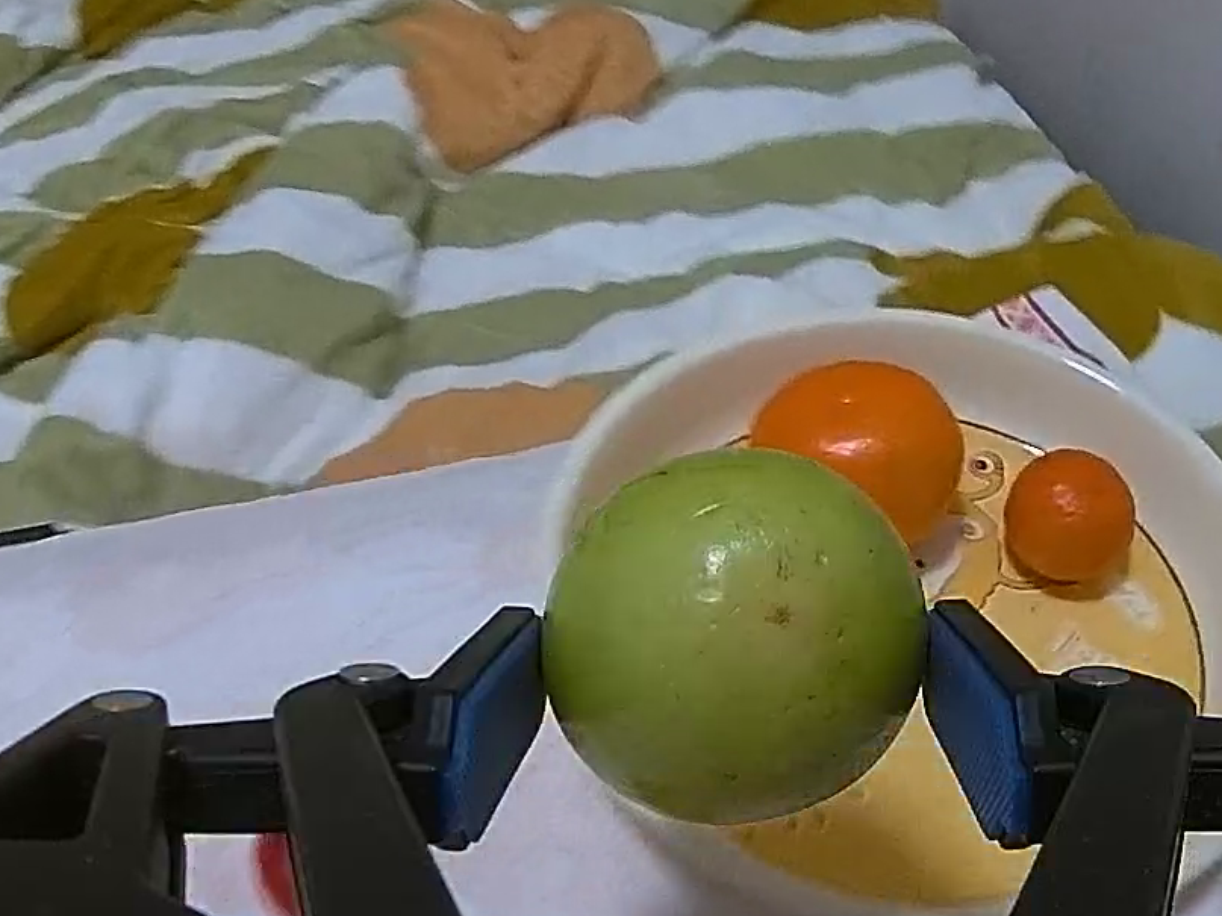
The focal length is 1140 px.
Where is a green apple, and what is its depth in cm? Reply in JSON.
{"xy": [736, 620], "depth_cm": 12.7}
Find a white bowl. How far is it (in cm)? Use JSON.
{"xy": [1006, 380], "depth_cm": 34.7}
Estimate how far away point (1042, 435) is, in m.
0.345
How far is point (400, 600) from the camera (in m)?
0.294
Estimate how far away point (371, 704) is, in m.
0.106
